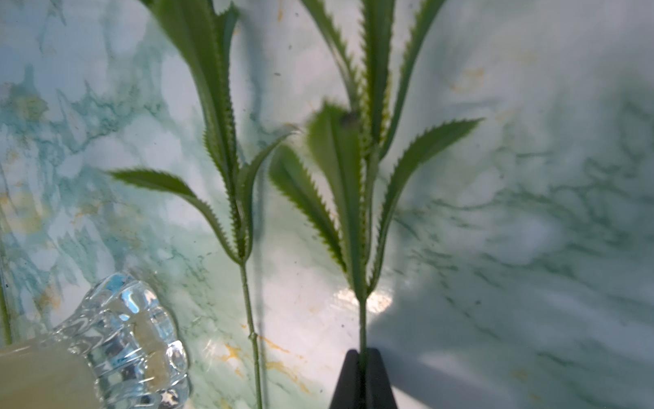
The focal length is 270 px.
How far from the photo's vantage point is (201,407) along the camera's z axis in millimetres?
158

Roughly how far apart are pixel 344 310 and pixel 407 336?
0.077 feet

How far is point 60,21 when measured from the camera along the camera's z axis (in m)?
0.164

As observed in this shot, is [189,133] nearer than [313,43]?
No

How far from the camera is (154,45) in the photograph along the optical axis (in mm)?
128

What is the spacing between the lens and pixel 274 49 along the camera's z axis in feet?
0.314

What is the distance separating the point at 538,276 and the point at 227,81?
0.103 meters

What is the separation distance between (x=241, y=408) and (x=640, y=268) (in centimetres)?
16.3

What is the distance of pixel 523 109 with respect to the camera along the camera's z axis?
6.2 cm

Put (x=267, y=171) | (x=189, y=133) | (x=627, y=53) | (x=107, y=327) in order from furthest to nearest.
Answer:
(x=107, y=327) → (x=189, y=133) → (x=267, y=171) → (x=627, y=53)

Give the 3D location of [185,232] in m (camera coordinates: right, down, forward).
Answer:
(-0.067, 0.013, 0.139)

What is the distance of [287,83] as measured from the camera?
95 millimetres

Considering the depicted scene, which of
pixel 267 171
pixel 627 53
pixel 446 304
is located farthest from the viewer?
pixel 267 171

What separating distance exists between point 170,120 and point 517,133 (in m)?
0.136

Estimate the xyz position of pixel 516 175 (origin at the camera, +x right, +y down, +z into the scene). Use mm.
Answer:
(48, -7, 65)

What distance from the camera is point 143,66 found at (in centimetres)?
13.4

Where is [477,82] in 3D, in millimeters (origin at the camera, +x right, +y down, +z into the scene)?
(38, -29, 66)

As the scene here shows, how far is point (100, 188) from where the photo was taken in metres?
0.173

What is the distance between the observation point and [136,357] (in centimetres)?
15.7

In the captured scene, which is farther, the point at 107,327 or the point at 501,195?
the point at 107,327

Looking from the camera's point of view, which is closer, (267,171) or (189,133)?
(267,171)

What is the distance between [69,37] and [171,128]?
9.0 cm

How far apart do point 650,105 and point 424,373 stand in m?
0.087
